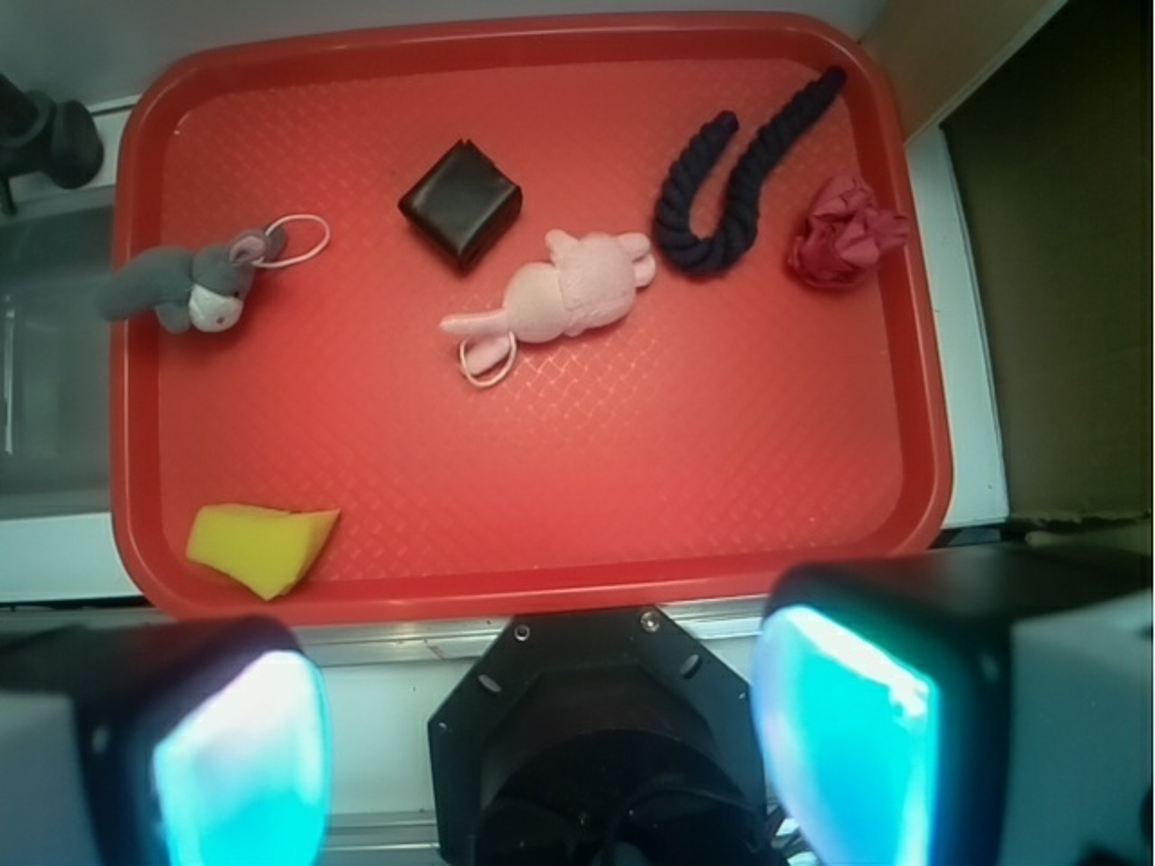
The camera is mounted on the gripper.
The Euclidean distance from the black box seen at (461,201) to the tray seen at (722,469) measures 18 centimetres.
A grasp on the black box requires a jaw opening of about 5 centimetres.
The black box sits 28 centimetres from the camera.
